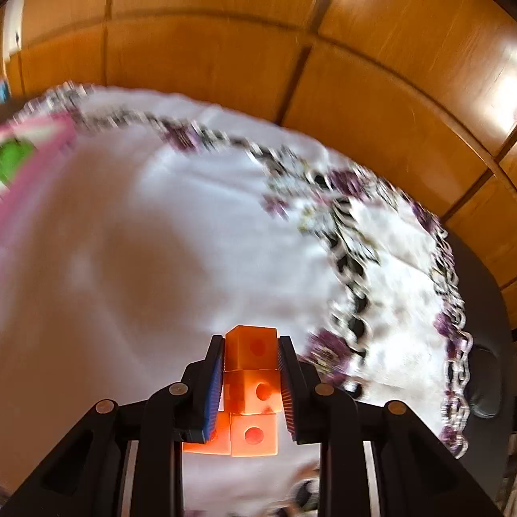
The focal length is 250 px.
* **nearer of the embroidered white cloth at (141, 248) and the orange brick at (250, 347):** The orange brick.
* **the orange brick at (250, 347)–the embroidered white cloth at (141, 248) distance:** 12 cm.
